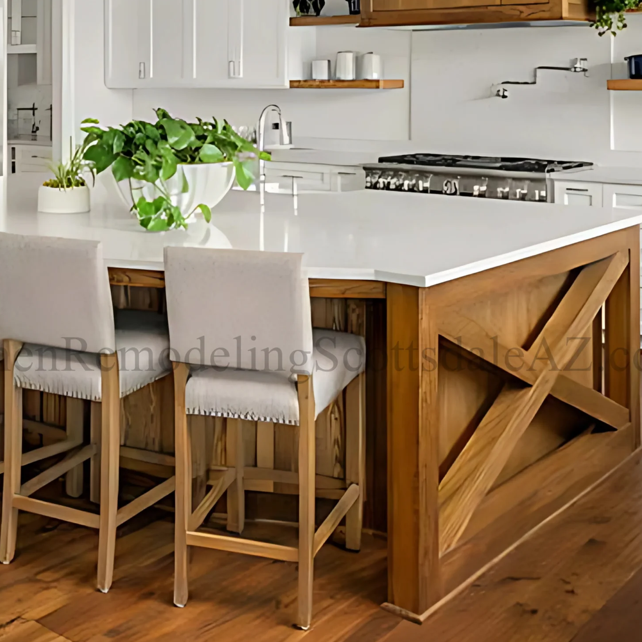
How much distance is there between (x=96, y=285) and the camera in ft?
8.63

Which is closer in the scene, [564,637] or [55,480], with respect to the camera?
[564,637]

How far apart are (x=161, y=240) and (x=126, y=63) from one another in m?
5.00

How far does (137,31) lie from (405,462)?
565 centimetres

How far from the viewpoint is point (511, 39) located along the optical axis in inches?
236

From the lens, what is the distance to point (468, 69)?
6210 millimetres

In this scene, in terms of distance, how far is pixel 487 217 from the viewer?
3.42 meters

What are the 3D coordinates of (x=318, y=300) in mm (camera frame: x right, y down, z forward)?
(-8, -59, 3067)

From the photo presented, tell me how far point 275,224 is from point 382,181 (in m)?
2.72

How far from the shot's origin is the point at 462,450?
2.93 metres

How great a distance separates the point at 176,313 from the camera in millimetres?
2574

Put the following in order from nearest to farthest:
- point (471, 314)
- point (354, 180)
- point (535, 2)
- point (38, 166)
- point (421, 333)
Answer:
point (421, 333) → point (471, 314) → point (535, 2) → point (354, 180) → point (38, 166)

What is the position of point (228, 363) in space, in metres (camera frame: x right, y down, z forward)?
(-0.22, 0.10, 2.57)

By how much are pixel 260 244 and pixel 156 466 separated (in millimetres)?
801

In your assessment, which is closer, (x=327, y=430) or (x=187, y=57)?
(x=327, y=430)

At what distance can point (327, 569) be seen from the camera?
9.54ft

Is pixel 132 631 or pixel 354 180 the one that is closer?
pixel 132 631

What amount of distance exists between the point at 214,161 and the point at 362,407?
0.88m

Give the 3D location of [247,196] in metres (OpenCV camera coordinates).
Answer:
(-0.28, -0.48, 4.09)

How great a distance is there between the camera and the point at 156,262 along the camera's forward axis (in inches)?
106

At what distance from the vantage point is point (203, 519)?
289 cm

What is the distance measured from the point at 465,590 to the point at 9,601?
115 cm

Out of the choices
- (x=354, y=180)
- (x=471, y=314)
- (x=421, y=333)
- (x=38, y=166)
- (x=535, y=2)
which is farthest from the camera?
(x=38, y=166)
